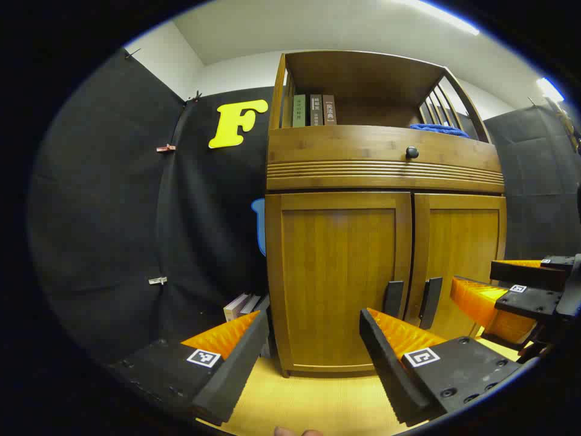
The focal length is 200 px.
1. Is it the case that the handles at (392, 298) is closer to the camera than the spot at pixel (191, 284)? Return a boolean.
True
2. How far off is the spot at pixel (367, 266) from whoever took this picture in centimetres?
33.6 centimetres.
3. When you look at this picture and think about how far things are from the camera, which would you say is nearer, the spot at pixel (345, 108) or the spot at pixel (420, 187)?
The spot at pixel (420, 187).
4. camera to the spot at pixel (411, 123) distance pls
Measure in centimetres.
65.7 centimetres.
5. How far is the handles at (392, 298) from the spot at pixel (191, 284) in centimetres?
86.7 centimetres.
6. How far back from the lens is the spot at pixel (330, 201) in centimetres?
34.8 centimetres.
